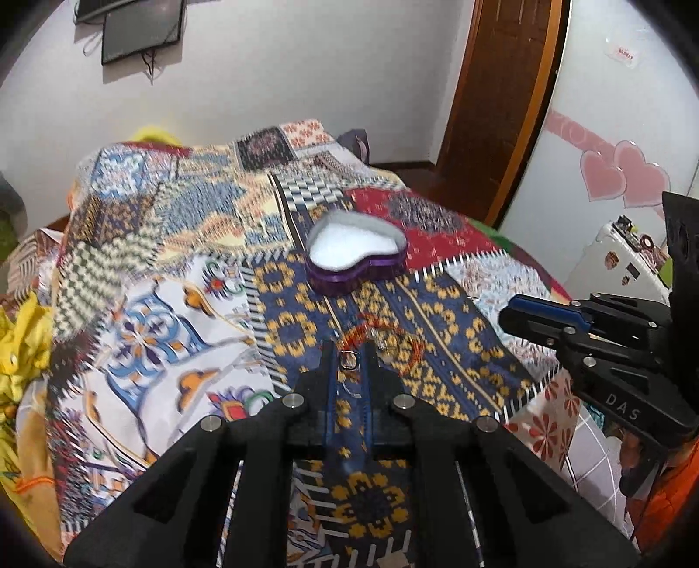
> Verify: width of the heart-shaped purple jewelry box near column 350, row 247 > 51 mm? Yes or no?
Yes
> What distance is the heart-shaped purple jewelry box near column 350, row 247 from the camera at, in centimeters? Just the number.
25.9
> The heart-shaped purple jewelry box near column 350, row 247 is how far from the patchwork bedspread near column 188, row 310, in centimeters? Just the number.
15.9
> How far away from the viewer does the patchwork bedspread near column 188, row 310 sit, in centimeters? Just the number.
18.7
